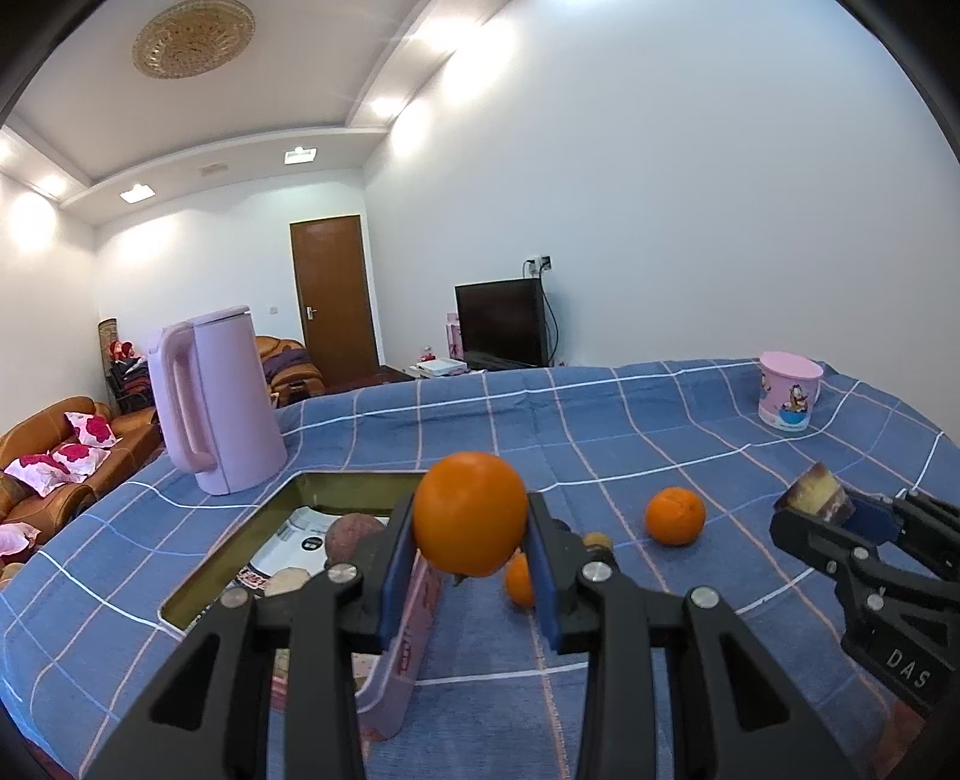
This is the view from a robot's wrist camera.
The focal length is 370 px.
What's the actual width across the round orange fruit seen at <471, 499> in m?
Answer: 0.033 m.
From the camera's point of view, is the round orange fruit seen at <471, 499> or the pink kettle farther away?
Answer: The pink kettle.
